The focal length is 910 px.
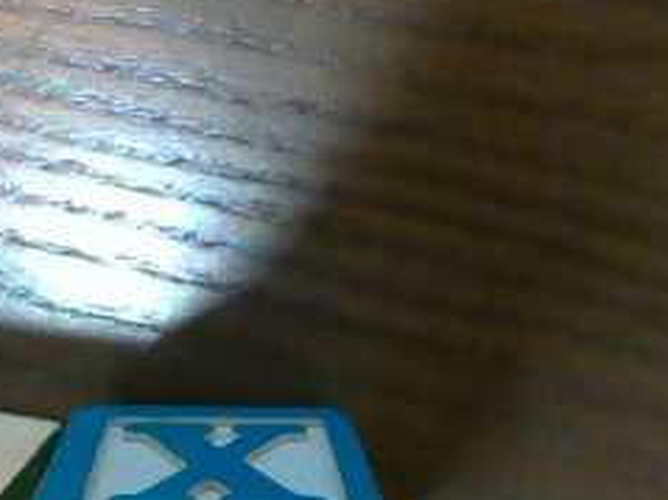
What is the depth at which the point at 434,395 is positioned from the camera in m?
0.098

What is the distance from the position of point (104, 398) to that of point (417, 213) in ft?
0.136

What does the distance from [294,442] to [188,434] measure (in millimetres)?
11

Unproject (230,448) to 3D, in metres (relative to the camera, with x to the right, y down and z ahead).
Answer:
(-0.010, 0.020, 0.090)

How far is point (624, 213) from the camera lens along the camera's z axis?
9.1cm

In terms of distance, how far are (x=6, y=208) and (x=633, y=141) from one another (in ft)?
0.213

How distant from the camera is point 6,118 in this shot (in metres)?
0.095

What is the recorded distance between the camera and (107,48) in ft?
0.302

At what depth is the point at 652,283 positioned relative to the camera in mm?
93

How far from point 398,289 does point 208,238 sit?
21 mm

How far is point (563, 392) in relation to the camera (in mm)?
97

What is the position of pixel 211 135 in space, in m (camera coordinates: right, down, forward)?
(-0.013, -0.012, 0.094)

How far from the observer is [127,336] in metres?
0.101

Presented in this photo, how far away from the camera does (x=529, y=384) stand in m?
0.097

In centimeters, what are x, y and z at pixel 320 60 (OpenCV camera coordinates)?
(-0.2, -1.9, 9.0)

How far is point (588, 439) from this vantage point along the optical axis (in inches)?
3.84

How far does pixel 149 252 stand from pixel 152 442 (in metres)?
0.021
